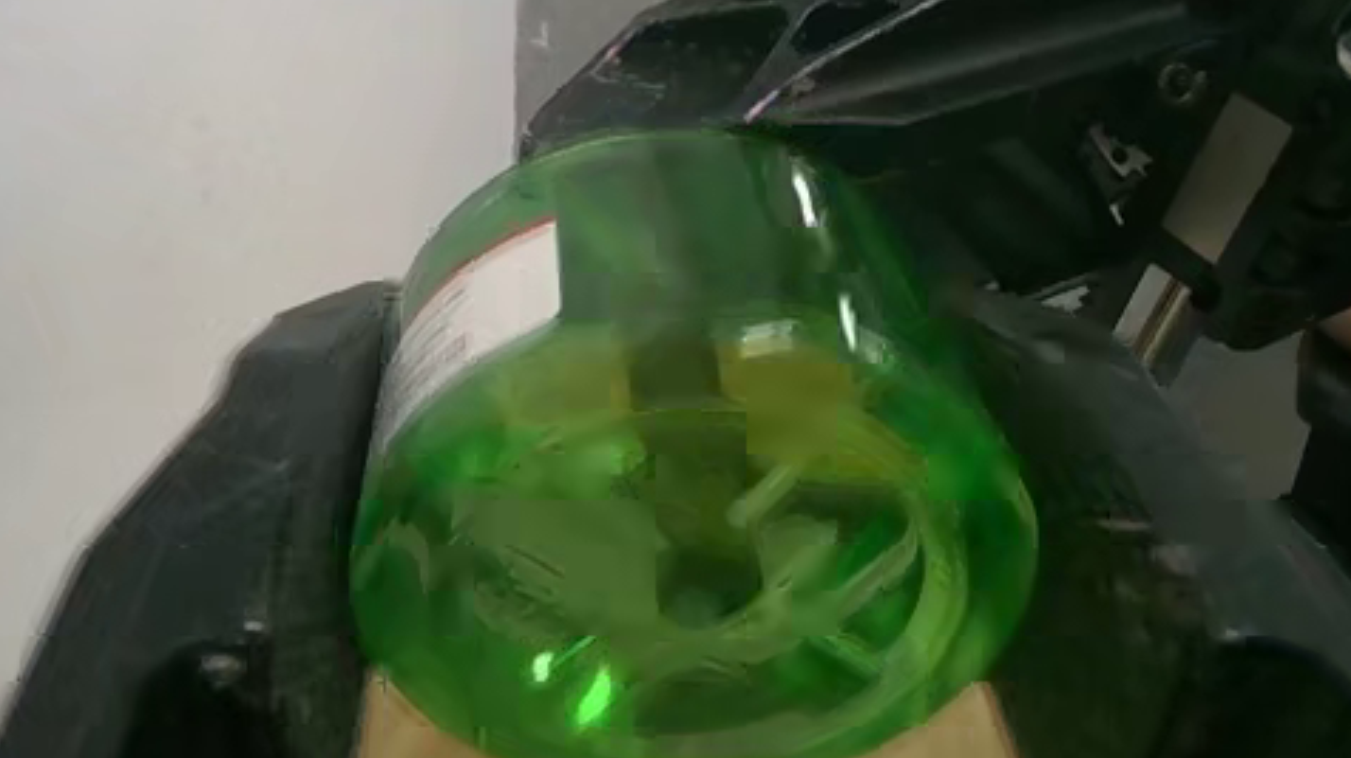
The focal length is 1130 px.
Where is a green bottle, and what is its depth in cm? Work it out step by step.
Location: (699, 532)
Opposite edges: (370, 461), (1011, 461)
Span in pixels = 1011 − 370 = 641 px
True span ≈ 4.0 cm
Depth = focal length × true span ÷ span in pixels = 1130 × 4.0 ÷ 641 = 7.1 cm
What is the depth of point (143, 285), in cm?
34.0
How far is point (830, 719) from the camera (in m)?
0.077
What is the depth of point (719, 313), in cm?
6.7
